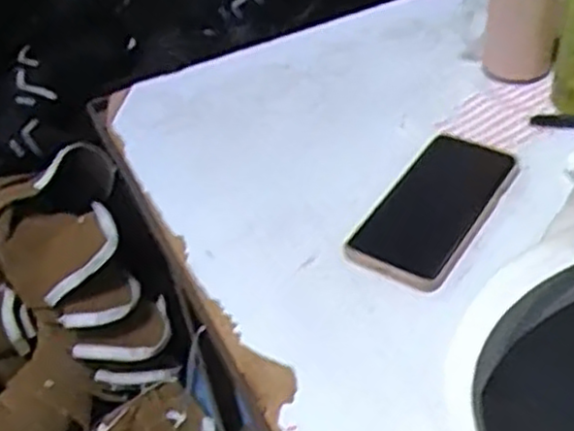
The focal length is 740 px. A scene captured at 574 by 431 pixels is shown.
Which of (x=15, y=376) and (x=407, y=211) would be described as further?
(x=15, y=376)

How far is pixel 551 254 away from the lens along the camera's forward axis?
41.6 centimetres

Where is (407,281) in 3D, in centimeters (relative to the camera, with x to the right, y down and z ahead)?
(8.8, 4.8, 53.1)

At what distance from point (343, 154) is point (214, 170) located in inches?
4.55

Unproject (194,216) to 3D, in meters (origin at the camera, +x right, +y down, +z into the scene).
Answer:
(-0.076, 0.001, 0.609)

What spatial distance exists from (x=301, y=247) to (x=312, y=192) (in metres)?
0.065

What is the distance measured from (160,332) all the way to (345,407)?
839mm

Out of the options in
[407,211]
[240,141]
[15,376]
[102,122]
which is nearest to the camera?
[407,211]

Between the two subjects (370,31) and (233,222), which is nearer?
(233,222)

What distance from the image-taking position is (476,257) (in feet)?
1.784

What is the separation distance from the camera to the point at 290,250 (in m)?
0.568

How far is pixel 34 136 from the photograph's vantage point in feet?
4.832

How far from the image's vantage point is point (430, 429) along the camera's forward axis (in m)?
0.441

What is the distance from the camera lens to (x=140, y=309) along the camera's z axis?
4.113ft

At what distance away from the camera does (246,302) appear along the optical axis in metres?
0.532

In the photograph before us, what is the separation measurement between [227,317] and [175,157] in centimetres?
19.8

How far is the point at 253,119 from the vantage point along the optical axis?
691mm

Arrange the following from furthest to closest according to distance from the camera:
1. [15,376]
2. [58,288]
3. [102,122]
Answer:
[15,376], [58,288], [102,122]

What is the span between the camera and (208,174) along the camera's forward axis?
65.3 cm

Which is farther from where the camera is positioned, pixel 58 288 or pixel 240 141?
pixel 58 288

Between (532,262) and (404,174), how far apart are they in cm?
20.2

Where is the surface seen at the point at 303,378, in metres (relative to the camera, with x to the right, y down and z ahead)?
(0.011, 0.106, 0.480)

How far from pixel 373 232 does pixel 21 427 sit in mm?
986
